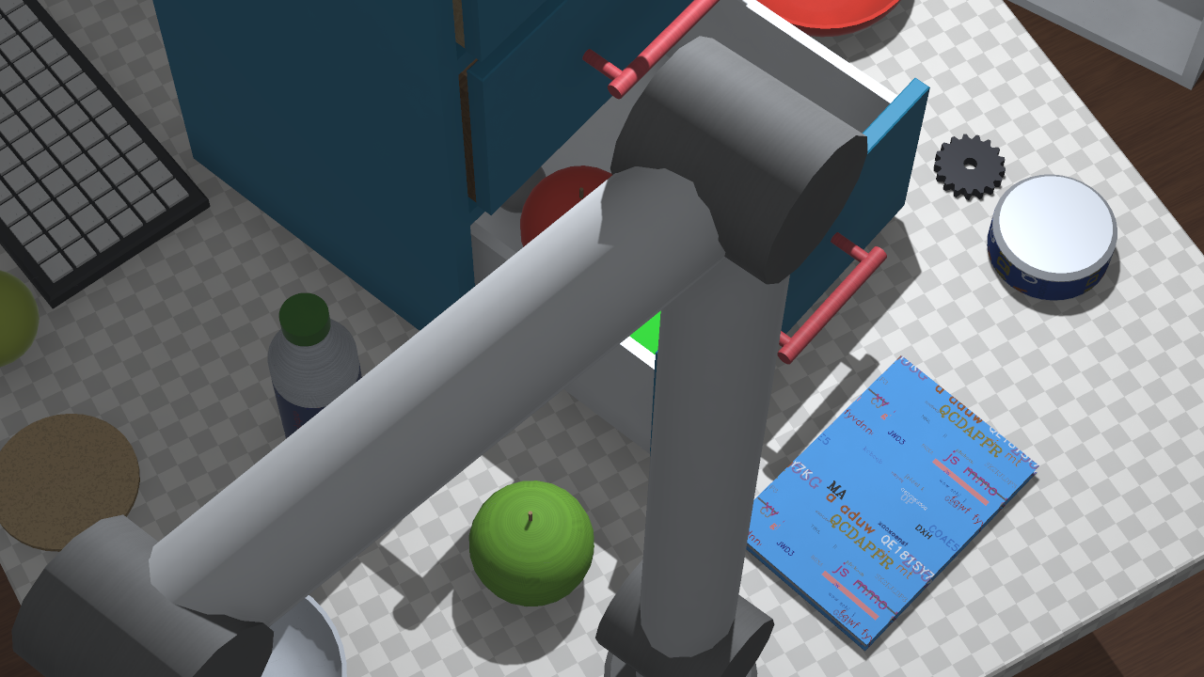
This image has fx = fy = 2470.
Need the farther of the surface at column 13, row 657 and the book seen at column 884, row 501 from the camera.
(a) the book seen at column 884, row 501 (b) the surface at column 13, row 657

b

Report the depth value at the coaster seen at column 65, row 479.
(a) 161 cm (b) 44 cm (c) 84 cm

a

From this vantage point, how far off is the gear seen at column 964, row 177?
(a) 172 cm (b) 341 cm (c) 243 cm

a

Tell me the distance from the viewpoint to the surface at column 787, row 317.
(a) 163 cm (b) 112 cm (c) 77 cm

a

